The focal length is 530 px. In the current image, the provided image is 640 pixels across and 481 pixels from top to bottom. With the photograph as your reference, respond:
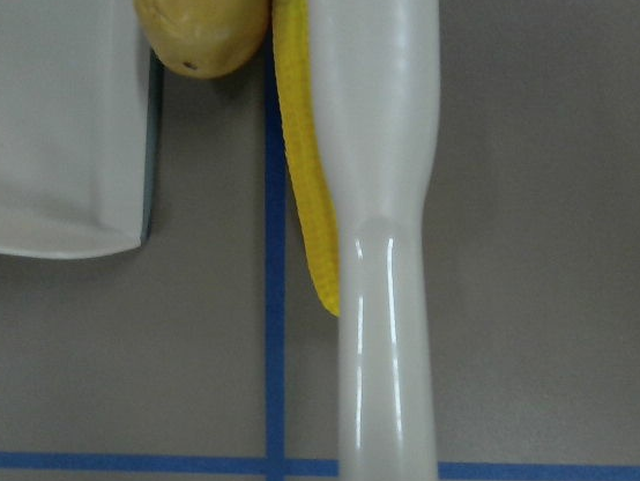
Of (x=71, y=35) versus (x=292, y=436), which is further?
(x=292, y=436)

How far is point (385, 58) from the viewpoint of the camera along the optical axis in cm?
14.2

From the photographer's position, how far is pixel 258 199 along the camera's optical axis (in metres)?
0.264

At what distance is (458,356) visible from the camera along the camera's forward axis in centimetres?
26.9

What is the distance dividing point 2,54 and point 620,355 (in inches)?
13.27

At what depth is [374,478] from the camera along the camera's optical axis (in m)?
0.128

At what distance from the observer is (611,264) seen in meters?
0.257

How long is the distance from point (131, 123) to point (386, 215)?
0.170m

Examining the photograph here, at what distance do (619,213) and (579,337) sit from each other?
64 millimetres

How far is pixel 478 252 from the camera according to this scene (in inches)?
10.26

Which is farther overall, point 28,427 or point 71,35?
point 28,427

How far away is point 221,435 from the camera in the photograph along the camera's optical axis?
0.932 ft

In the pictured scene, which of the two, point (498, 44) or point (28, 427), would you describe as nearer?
point (498, 44)

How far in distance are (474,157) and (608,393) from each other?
139 mm

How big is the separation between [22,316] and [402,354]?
0.754 feet

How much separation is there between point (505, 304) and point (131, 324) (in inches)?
7.50

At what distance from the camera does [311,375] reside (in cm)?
27.6

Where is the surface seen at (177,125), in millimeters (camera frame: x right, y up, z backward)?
(-69, 56, -261)

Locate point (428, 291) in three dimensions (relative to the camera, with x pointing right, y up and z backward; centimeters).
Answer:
(5.4, -2.6, -26.5)

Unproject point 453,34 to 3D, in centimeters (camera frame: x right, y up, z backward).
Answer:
(6.2, 9.6, -24.6)

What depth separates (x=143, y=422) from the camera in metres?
0.286
